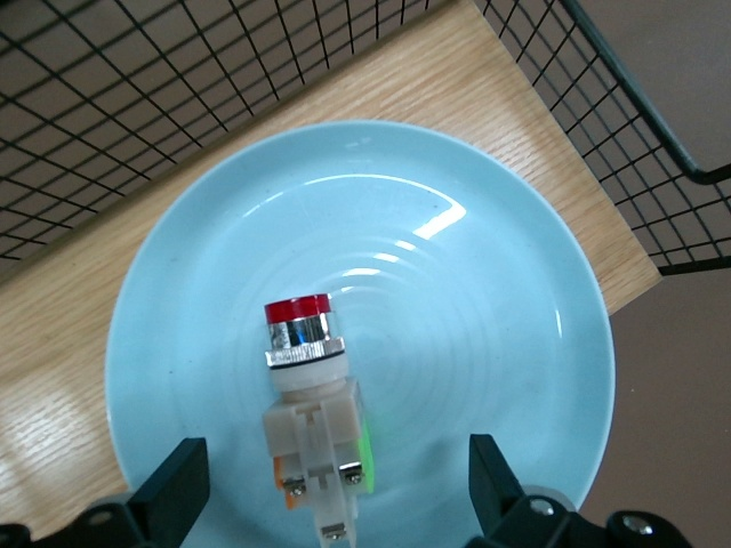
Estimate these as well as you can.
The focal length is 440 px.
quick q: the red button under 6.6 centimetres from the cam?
no
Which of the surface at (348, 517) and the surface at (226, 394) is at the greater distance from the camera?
the surface at (226, 394)
